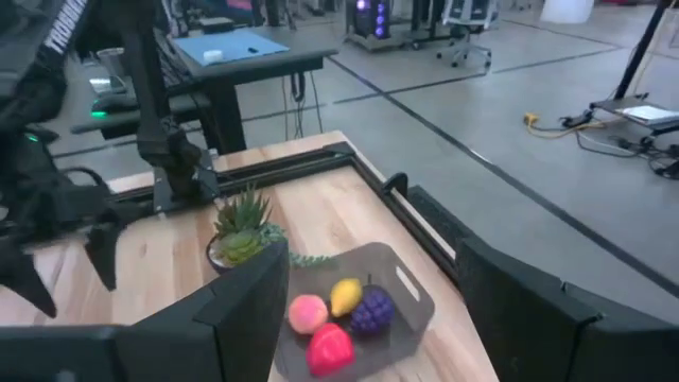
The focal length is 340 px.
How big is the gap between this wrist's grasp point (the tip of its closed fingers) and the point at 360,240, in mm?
512

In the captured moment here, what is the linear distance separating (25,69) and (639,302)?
2.096 m

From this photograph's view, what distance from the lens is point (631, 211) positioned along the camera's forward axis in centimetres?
198.7

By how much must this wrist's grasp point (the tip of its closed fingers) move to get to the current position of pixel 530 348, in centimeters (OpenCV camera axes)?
(2.9, 1.4, -3.8)

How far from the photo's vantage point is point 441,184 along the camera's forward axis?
88.26 inches

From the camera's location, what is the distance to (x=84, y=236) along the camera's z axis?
418 millimetres

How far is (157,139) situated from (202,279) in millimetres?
257

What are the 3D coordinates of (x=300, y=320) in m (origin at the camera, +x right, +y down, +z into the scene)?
(-0.053, 0.165, 0.444)

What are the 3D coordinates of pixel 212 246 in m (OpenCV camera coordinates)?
(-0.198, 0.082, 0.529)

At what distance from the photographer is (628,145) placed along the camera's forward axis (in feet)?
8.411

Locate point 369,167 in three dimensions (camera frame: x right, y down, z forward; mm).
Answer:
(64, -59, 783)

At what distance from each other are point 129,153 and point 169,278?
2.517m

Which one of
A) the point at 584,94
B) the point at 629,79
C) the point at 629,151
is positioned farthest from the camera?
the point at 584,94

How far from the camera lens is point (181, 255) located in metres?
0.596

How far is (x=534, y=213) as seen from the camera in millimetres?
1991

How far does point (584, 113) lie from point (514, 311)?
3.692 meters

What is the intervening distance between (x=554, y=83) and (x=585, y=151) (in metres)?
1.491

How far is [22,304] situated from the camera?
52.1 centimetres

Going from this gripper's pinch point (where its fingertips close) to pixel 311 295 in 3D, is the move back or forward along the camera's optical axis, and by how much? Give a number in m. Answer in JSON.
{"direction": "forward", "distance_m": 0.362}

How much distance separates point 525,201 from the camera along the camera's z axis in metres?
2.082

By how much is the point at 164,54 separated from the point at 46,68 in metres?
0.812

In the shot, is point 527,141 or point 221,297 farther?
point 527,141

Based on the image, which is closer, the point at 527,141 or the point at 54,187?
the point at 54,187

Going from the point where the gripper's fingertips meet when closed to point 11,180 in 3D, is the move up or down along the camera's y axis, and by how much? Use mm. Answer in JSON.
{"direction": "up", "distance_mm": 32}

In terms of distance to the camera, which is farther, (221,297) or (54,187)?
(54,187)

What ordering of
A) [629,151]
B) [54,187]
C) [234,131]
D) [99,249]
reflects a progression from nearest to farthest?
[54,187] → [99,249] → [234,131] → [629,151]

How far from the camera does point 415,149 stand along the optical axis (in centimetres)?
260.1
